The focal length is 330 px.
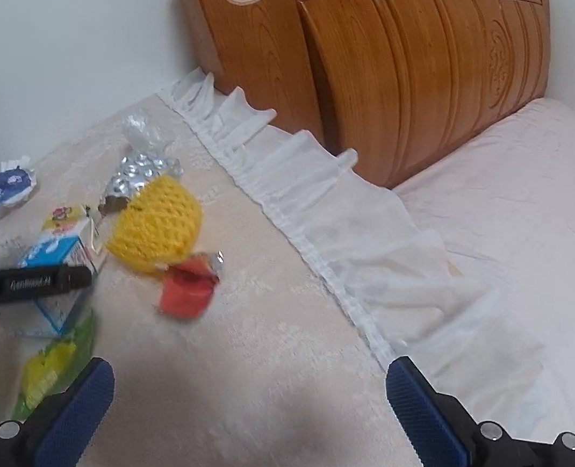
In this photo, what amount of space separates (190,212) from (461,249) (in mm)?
559

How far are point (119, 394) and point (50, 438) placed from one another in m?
0.162

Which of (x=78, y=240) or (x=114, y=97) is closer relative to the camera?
(x=78, y=240)

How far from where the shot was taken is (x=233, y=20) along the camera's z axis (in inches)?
14.14

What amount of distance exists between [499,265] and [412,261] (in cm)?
49.3

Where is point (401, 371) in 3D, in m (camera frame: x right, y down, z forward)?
(0.038, 0.044, 0.097)

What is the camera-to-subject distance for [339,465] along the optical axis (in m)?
0.156

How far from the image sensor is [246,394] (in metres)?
0.188

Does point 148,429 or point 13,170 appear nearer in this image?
point 148,429

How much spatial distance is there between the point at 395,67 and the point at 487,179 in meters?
0.408

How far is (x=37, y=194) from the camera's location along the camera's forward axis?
1.139ft

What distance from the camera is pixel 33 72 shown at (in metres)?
0.320

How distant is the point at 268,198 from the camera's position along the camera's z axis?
0.945ft

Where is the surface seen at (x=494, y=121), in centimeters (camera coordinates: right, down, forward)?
(65.6, -36.4, 85.4)

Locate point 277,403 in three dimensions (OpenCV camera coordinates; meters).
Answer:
(-0.004, 0.103, 0.183)

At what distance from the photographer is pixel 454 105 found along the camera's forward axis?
25.43 inches

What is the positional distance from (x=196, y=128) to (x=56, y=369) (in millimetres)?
306

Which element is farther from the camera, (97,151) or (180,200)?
(97,151)

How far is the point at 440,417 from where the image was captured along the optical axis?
0.233 feet

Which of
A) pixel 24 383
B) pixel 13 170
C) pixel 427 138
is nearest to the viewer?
pixel 24 383

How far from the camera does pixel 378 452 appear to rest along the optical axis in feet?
0.518

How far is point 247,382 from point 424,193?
0.629 meters

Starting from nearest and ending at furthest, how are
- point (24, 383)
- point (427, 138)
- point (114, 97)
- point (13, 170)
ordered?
1. point (24, 383)
2. point (13, 170)
3. point (114, 97)
4. point (427, 138)
